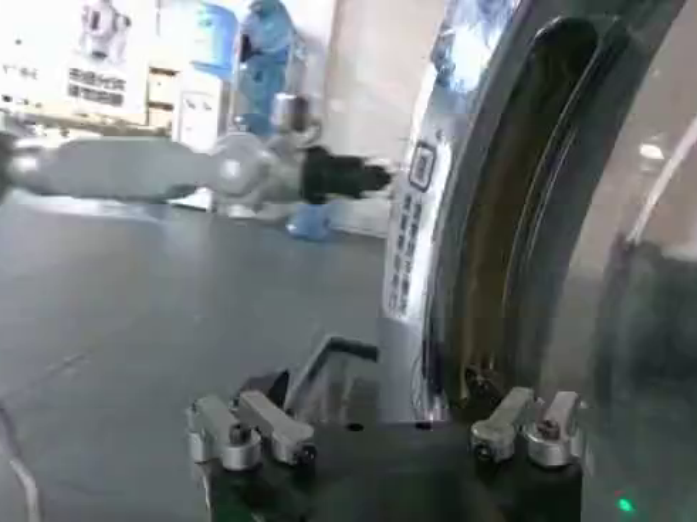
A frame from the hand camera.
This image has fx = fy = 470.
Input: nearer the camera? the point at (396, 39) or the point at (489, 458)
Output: Pretty sure it's the point at (489, 458).
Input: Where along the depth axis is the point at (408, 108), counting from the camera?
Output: The camera is 3.24 m from the point at (408, 108).
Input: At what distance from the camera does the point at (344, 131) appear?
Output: Its depth is about 3.29 m.
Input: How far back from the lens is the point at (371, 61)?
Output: Close to 3.18 m.
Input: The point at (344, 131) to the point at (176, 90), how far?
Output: It comes to 1.13 m.
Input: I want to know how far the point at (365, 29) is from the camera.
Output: Around 3.12 m.
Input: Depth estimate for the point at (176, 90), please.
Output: 2.65 m, roughly.
